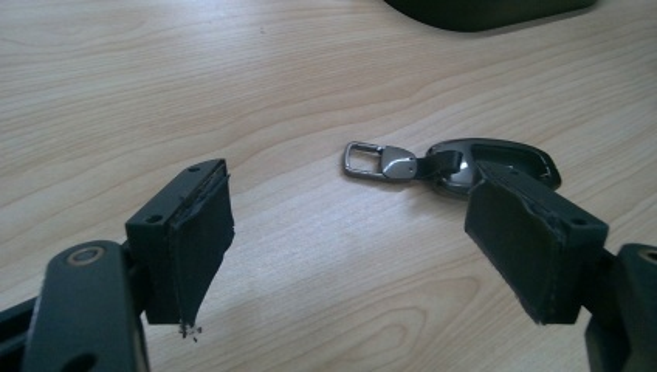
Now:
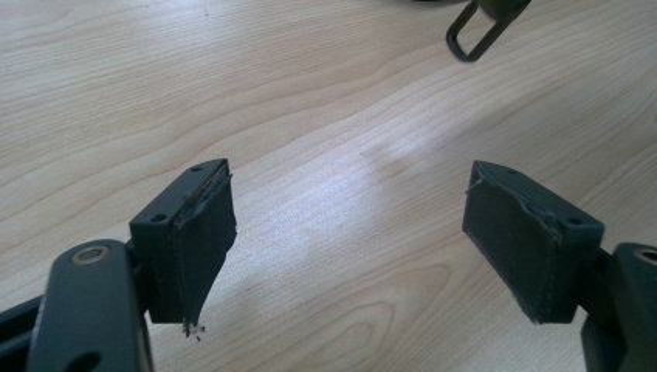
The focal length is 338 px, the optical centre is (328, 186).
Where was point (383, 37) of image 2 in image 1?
[421, 63]
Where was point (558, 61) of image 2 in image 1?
[586, 95]
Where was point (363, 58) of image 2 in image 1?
[403, 80]
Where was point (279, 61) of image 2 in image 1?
[326, 78]
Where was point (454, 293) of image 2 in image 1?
[483, 305]
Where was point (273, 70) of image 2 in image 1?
[321, 86]
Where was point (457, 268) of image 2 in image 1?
[486, 282]
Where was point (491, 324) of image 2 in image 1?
[518, 338]
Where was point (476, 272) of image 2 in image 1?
[504, 287]
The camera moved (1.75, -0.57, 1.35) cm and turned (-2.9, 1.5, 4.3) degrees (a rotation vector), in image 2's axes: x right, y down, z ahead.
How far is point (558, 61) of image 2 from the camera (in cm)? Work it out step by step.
Same point in image 1: (586, 95)
Lens distortion: small
Corrected for the turn = (586, 95) rotated by (2.9, -1.5, -4.3) degrees = (568, 59)
Parallax in x = 568 - 558 = 10 px
Pixels from centre = 568 - 328 = 240 px
Depth = (focal length * move right - pixels from centre * move ahead) / parallax = (338 * 1.75 - 240 * 1.35) / 10 = (591.5 - 324) / 10 = 267.5 / 10 = 26.8 cm
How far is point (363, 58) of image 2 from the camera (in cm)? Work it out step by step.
Same point in image 1: (403, 80)
Lens distortion: small
Corrected for the turn = (403, 80) rotated by (2.9, -1.5, -4.3) degrees = (386, 56)
Parallax in x = 386 - 363 = 23 px
Pixels from centre = 386 - 328 = 58 px
Depth = (focal length * move right - pixels from centre * move ahead) / parallax = (338 * 1.75 - 58 * 1.35) / 23 = (591.5 - 78.3) / 23 = 513.2 / 23 = 22.3 cm
